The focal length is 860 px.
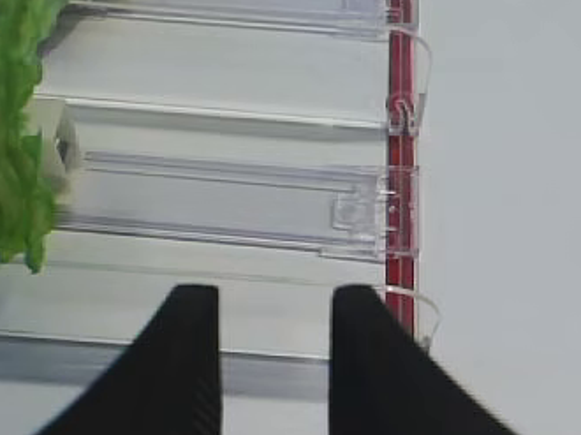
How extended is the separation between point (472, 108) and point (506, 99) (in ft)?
0.051

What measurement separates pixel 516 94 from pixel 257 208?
0.416ft

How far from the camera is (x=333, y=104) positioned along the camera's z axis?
1.184 feet

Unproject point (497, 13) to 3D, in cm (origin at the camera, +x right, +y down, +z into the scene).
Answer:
(9.7, -9.6, 39.9)

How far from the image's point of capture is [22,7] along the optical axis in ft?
0.995

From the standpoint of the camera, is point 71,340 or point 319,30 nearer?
point 71,340

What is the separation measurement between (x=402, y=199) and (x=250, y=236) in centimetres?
6.0

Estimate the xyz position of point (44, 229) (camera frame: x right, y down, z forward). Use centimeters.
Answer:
(-8.0, 0.4, 28.1)

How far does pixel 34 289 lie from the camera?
313 millimetres

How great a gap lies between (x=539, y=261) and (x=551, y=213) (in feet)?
0.074

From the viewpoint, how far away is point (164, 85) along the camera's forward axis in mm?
365

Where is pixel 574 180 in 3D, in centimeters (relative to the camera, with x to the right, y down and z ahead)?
(11.5, -1.5, 34.9)

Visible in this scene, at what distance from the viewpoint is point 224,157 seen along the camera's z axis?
0.346 meters

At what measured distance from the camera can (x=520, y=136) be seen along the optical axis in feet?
1.178

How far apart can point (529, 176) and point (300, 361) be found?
123 millimetres

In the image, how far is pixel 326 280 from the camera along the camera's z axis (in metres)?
0.271

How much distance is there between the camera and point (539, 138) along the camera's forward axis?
1.178 feet

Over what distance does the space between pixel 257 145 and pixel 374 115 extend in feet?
0.166

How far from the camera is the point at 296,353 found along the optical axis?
30.5cm

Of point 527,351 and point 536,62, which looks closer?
point 527,351
